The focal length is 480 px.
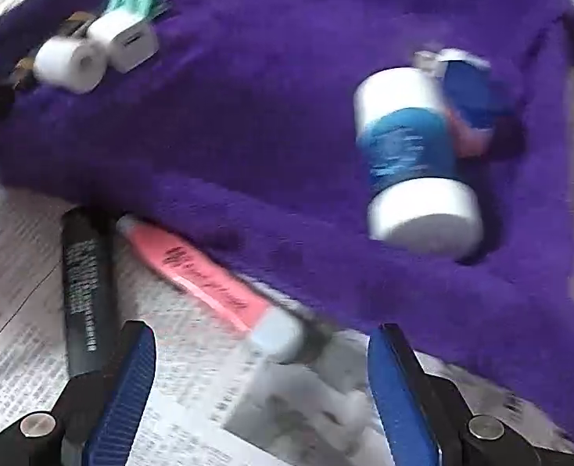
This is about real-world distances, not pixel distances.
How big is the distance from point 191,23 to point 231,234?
0.183m

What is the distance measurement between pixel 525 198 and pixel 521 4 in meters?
0.138

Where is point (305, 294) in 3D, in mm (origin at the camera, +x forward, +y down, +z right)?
(167, 21, 6)

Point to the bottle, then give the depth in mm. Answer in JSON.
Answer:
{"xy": [412, 159], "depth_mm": 158}

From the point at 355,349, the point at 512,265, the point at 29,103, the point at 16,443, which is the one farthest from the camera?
the point at 29,103

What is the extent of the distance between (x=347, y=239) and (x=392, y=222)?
0.72 inches

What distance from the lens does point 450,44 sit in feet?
0.806

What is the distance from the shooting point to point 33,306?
0.177 m

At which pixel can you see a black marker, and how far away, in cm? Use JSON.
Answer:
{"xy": [86, 278], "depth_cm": 17.1}

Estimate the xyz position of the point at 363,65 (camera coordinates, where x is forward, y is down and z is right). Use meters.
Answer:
(0.242, -0.088, 0.041)

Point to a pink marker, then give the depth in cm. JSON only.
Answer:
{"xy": [213, 284], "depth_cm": 16.8}

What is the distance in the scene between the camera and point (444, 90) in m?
0.184

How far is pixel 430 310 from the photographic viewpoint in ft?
0.462

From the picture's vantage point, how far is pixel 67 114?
23.7 centimetres

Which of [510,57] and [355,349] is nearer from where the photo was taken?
[355,349]

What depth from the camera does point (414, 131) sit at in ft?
0.539

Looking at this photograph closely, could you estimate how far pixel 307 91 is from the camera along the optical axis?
0.762 feet

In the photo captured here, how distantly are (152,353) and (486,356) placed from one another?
0.333ft

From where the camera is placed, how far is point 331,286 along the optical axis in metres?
0.154

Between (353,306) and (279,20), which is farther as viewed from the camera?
(279,20)
